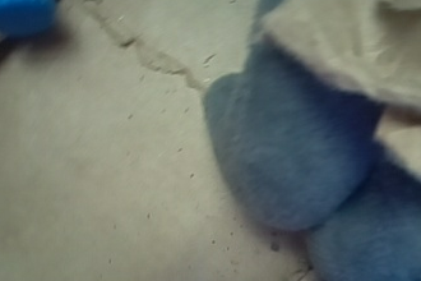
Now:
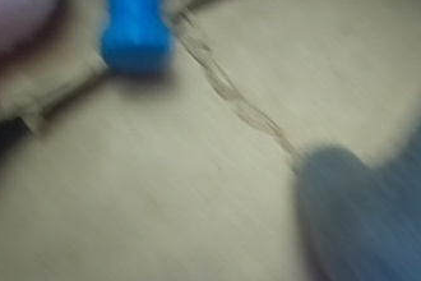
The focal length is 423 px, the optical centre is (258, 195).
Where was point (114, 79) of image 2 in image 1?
[14, 48]
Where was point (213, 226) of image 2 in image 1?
[134, 173]
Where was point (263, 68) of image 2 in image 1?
[157, 8]
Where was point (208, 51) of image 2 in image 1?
[98, 2]
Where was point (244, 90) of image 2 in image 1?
[141, 34]
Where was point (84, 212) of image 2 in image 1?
[9, 182]
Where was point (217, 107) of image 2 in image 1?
[118, 57]
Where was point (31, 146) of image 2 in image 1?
out of view
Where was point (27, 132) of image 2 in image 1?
out of view
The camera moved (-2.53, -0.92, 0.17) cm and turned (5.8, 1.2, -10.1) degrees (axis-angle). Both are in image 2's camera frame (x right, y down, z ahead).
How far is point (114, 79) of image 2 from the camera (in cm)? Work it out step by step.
Same point in image 1: (14, 48)
Lens distortion: too large to triangulate
Depth ~ 12.0 cm
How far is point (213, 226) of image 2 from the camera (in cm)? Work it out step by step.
Same point in image 1: (134, 173)
Lens distortion: small
Without the rotation = (134, 173) rotated by (-5.8, -1.2, 10.1) degrees = (127, 193)
Shift in x = 127 - 213 = -86 px
Pixels from centre = 127 - 258 = -131 px
Depth = (focal length * move right - pixels from centre * move ahead) / shift = (423 * (-2.53) - (-131) * 0.17) / (-86) = (-1070.19 - (-22.27)) / (-86) = -1047.92 / (-86) = 12.2 cm
